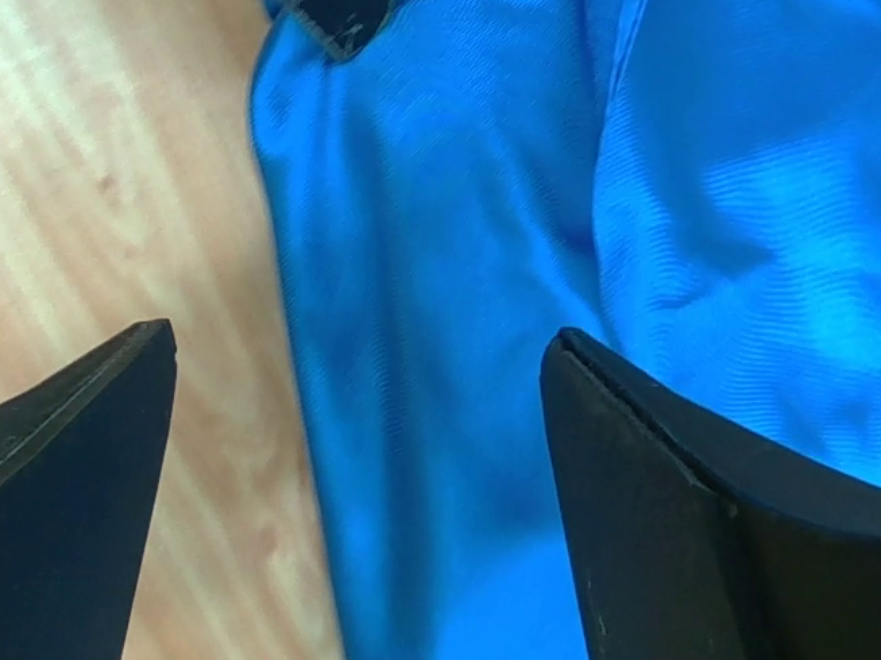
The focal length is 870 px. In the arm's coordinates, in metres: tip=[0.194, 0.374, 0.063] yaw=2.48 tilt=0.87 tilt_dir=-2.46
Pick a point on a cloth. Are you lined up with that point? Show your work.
Cloth: pixel (683, 138)
Spot straight below the gripper: (302, 316)
Error right in the picture ~ 0.095 m
Error up in the picture ~ 0.040 m
Picture right, in the arm's axes = (cos(yaw), sin(yaw)) = (cos(2.48), sin(2.48)) = (-0.789, 0.614)
Picture up, in the arm's axes = (-sin(yaw), cos(yaw)) = (-0.614, -0.789)
Move = error right * picture right + error up * picture up = 0.095 * (-0.789, 0.614) + 0.040 * (-0.614, -0.789) = (-0.100, 0.027) m
Target = tip + move = (0.194, 0.374) + (-0.100, 0.027) = (0.094, 0.401) m
Distance to move = sqrt((-0.100)**2 + 0.027**2) = 0.104 m
Lined up (within 0.02 m)? 0.104 >= 0.02, so no
